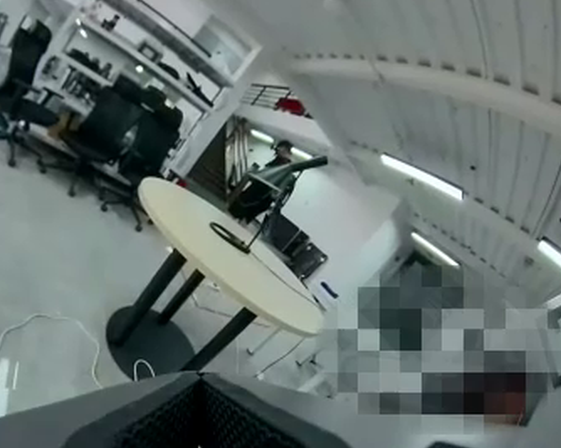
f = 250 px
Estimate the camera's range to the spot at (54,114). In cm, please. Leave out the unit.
163.2
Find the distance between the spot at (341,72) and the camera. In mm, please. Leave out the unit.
2902
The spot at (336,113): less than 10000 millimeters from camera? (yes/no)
Yes.
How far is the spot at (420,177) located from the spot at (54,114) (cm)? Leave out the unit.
406.3
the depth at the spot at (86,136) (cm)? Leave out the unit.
188.4
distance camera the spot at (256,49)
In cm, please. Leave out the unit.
327.3
